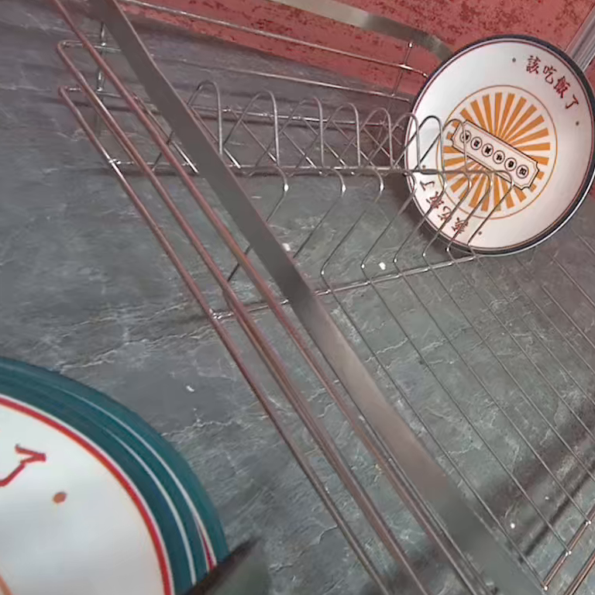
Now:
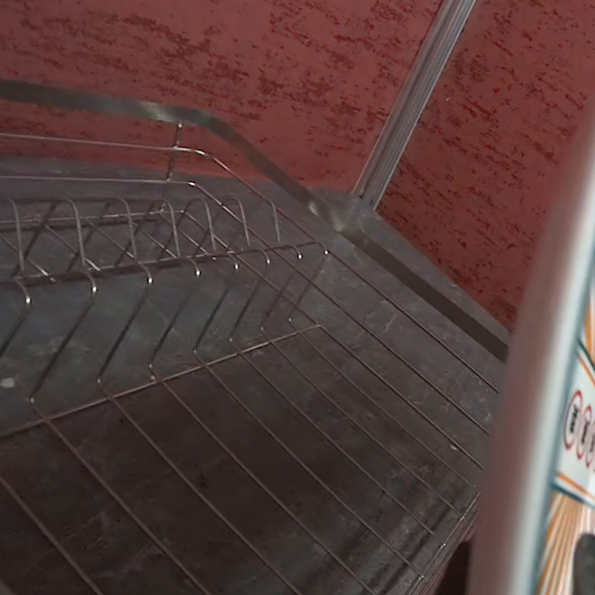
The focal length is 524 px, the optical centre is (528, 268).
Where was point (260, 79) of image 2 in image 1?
[462, 5]
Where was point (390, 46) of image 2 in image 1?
out of view
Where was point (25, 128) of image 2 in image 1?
[278, 32]
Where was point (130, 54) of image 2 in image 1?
out of view
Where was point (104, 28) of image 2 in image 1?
out of view
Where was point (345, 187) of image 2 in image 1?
hidden
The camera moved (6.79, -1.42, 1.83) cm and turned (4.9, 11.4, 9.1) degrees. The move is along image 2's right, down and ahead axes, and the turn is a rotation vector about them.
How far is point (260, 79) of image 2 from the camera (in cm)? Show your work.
In image 1: (462, 5)
Lens distortion: small, but non-square pixels can throw off triangulation
Depth by eye ≈ 64.4 cm
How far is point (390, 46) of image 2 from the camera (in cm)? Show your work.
In image 1: out of view, so can't triangulate
Depth by eye ≈ 78.3 cm
